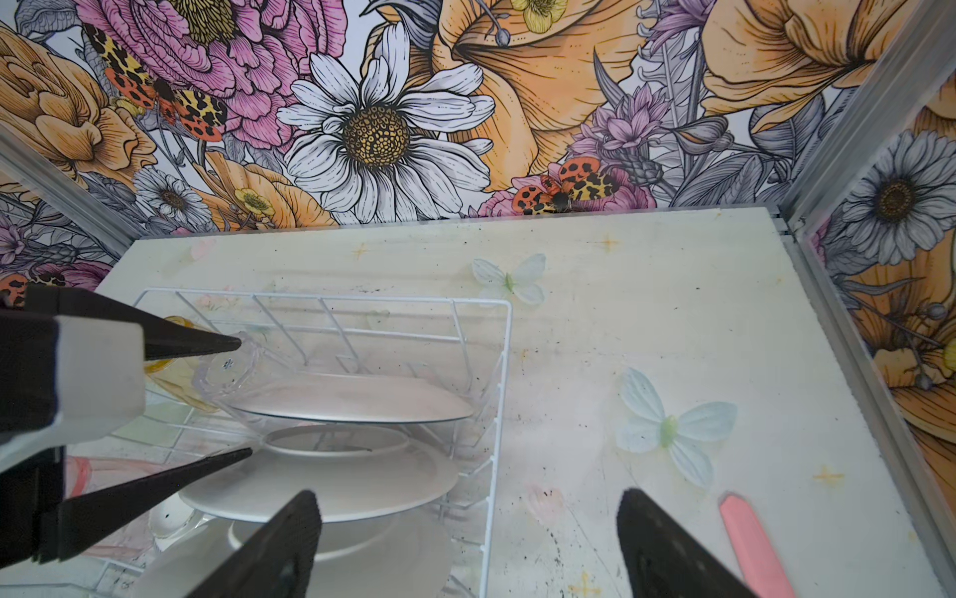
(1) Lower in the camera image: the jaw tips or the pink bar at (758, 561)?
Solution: The pink bar at (758, 561)
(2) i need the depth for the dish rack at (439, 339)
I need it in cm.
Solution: 42.7 centimetres
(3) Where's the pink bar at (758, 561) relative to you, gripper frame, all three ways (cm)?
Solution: 22.7 centimetres right; 18.6 centimetres down; 8.7 centimetres forward
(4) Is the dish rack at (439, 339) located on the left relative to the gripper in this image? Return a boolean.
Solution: True
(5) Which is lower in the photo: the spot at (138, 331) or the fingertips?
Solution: The fingertips
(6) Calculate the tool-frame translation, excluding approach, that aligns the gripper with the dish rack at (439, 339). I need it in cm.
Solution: 3.2 centimetres left; 13.0 centimetres down
